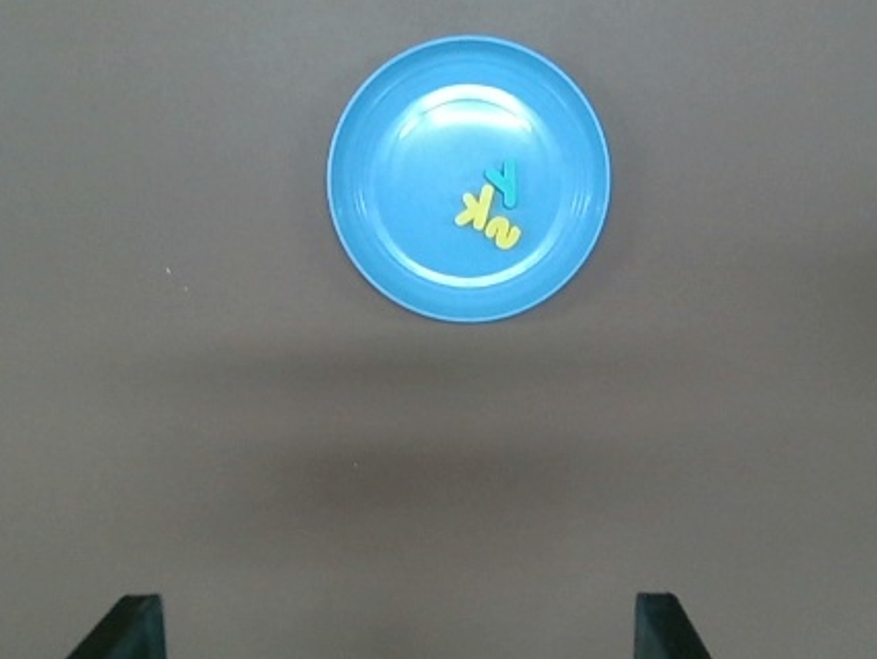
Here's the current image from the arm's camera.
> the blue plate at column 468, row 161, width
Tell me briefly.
Around 0.197m across.
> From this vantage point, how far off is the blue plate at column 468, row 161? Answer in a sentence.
It's roughly 0.572m from the lens.
